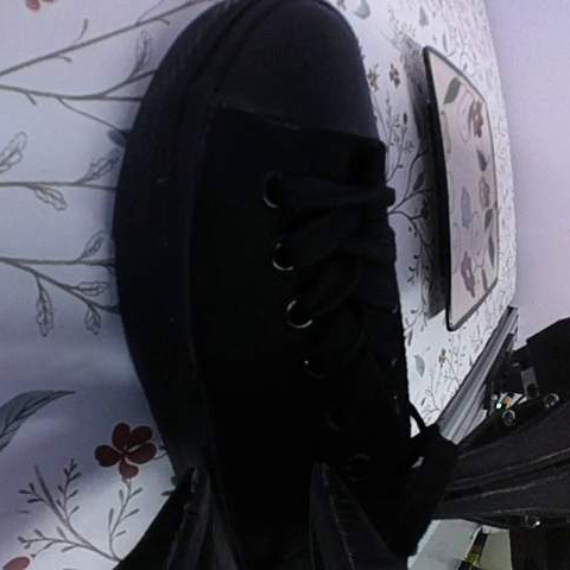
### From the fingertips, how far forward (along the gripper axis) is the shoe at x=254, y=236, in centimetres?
The shoe at x=254, y=236 is 2.9 cm ahead.

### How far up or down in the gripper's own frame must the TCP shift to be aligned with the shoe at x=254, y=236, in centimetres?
Shift 5.5 cm up.

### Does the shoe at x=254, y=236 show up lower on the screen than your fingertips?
No.

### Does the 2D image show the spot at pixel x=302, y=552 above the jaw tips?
No.

